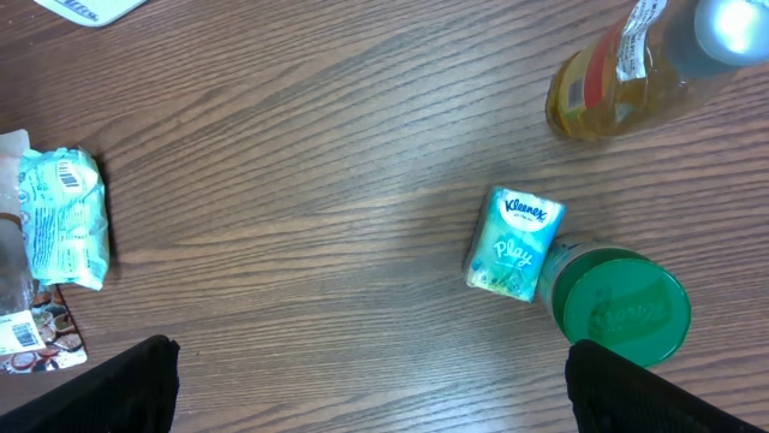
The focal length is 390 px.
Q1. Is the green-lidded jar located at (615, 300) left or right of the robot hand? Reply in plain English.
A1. With the gripper as reference, the green-lidded jar located at (615, 300) sits to the right.

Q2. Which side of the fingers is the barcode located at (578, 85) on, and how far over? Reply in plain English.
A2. The arm's lateral step to align the jaws with the barcode located at (578, 85) is 11.1 cm to the right.

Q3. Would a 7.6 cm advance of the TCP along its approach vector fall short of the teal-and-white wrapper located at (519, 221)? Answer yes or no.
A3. yes

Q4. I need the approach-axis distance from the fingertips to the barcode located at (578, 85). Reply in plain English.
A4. The forward distance from the fingertips along the tool axis to the barcode located at (578, 85) is 15.9 cm.

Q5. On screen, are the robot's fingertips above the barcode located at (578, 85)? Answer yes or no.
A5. No.

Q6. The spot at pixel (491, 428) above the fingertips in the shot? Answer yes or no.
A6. No.

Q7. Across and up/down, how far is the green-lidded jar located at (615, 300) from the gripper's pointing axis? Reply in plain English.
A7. To center the green-lidded jar located at (615, 300) on the tool axis, the gripper moves 12.9 cm to the right and 6.1 cm down.

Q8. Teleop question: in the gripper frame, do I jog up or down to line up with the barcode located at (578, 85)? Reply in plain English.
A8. For pointing at the barcode located at (578, 85), the required vertical shift in the gripper's frame is up.

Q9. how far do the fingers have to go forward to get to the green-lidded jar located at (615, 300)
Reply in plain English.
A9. In the gripper's forward direction, the gap from the tips to the green-lidded jar located at (615, 300) measures 10.5 cm.

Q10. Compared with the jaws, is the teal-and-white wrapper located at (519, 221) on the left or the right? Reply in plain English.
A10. The teal-and-white wrapper located at (519, 221) lies to the gripper's right.

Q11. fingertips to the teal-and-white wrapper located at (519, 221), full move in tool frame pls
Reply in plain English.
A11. The hand-frame displacement from the fingertips to the teal-and-white wrapper located at (519, 221) is 9.3 cm to the right, 4.3 cm down and 16.9 cm forward.

